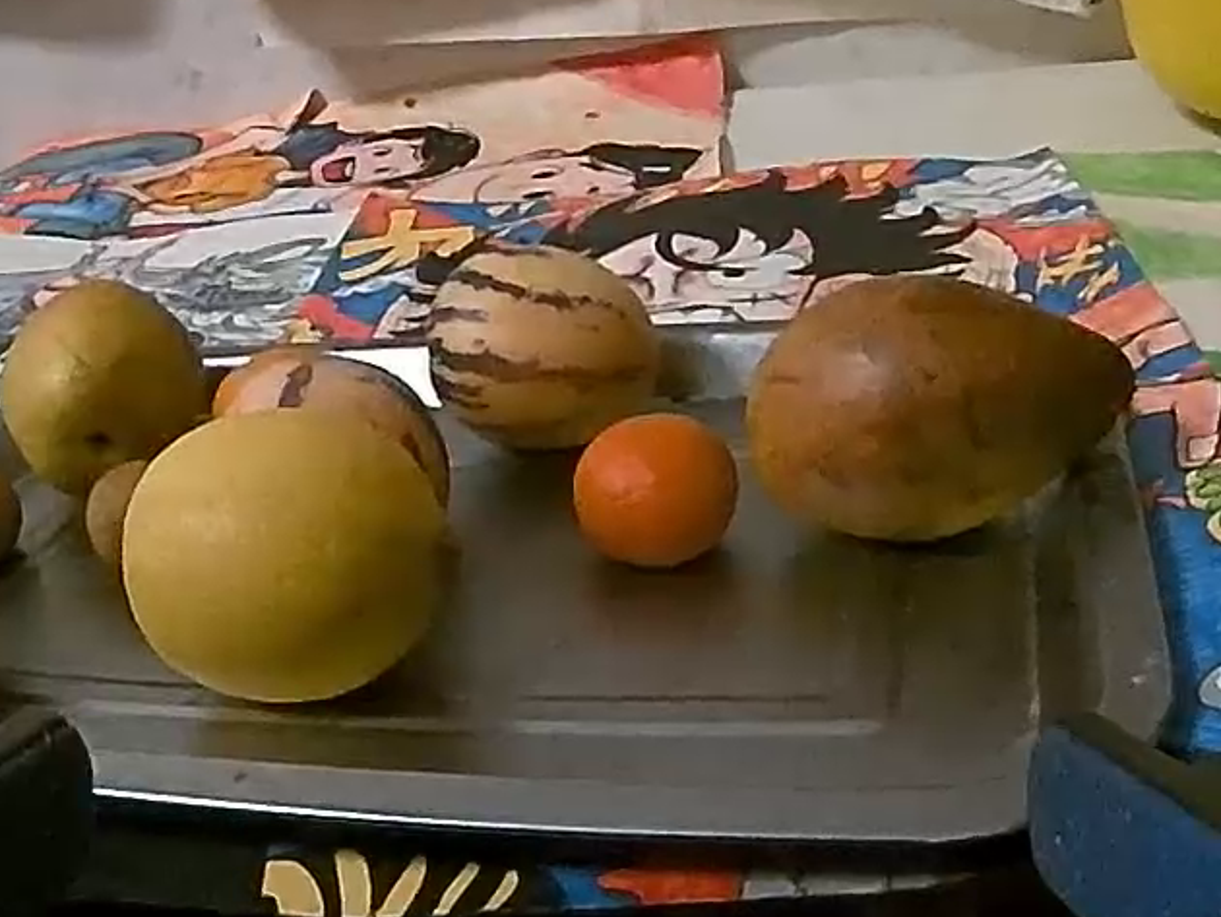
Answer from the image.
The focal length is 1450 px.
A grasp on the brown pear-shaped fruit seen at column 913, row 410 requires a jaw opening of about 2.5in.
